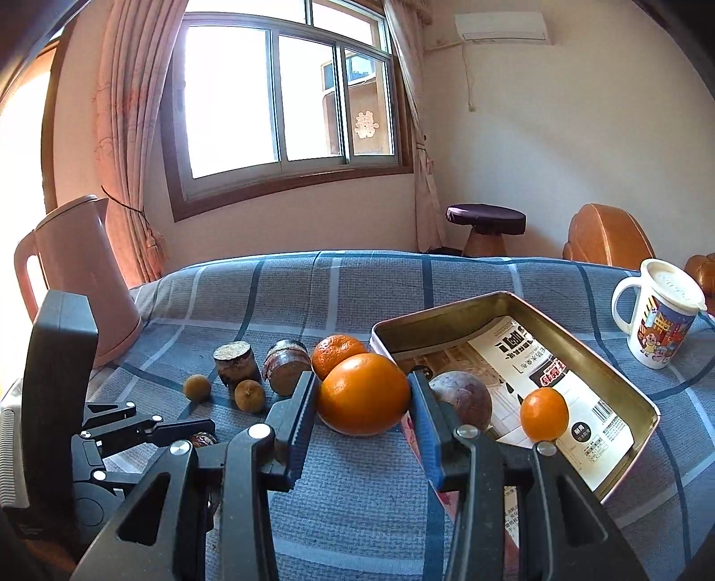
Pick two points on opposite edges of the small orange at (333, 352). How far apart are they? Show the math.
Actual size: about 4.1 cm
Edge pixels: (313, 366), (355, 338)
Size in pixels = sqrt((355 - 313)^2 + (366 - 338)^2) = 50 px
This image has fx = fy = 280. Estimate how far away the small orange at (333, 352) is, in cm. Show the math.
Depth = focal length * actual size / size in pixels = 280 * 4.1 / 50 = 23.0 cm
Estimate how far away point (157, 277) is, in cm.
79.2
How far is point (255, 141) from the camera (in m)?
1.126
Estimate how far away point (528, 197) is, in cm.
183.0
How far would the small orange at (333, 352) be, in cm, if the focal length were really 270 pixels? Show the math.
Depth = focal length * actual size / size in pixels = 270 * 4.1 / 50 = 22.1 cm
